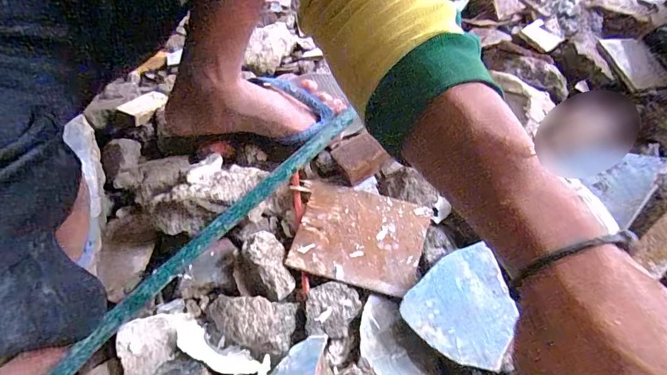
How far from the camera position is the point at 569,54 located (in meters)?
0.631

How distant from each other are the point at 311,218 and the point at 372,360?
176 millimetres

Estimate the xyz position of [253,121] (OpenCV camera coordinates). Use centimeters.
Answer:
(-10.0, -8.2, 51.8)

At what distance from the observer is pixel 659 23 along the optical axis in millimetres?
635

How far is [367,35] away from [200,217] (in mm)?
332

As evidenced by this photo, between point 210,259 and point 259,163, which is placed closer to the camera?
point 210,259

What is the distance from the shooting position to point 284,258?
0.485 m

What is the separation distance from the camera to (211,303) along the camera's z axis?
487 millimetres

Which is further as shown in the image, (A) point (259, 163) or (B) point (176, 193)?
(A) point (259, 163)

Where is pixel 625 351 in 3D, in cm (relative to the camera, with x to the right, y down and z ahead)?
(8.5, 4.8, 11.9)

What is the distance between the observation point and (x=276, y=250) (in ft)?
1.594

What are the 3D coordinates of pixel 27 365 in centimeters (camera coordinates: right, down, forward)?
(-31.8, 18.6, 43.4)

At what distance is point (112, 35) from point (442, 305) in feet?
1.317

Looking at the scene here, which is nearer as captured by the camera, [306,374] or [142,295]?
[306,374]

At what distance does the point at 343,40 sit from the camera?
25.6 cm

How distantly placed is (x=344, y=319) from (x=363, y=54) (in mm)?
301

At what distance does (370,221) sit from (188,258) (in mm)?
213

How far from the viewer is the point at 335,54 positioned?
0.264 m

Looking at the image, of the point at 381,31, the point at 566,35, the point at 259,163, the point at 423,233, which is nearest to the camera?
the point at 381,31

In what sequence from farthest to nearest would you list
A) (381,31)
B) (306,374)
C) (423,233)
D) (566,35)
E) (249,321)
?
(566,35) > (423,233) > (249,321) > (306,374) > (381,31)

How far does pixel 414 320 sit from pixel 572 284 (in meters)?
0.302

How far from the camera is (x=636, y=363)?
11.7 cm

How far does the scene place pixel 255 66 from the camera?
2.168ft
